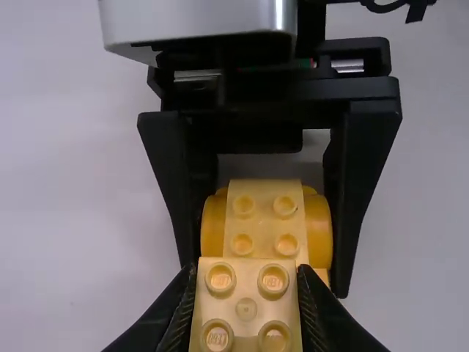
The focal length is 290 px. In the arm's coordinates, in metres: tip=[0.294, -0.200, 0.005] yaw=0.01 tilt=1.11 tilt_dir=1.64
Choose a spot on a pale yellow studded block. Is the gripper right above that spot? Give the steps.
Pale yellow studded block: pixel (247, 309)
Going straight down, the gripper lands at: (242, 282)
Gap right in the picture ≈ 0.002 m
Gap up in the picture ≈ -0.009 m
Picture right, in the arm's axes = (cos(yaw), sin(yaw)) = (cos(0.01), sin(0.01)) = (1.000, 0.010)
Picture up, in the arm's axes = (-sin(yaw), cos(yaw)) = (-0.010, 1.000)
Move = gap right · picture right + gap up · picture up = 0.002 · (1.000, 0.010) + (-0.009) · (-0.010, 1.000) = (0.002, -0.009) m
Target = tip + move = (0.294, -0.200) + (0.002, -0.009) = (0.296, -0.209) m
Length of the move = √(0.002² + (-0.009)²) = 0.009 m
Lined up (within 0.02 m)? 0.009 < 0.02, so yes
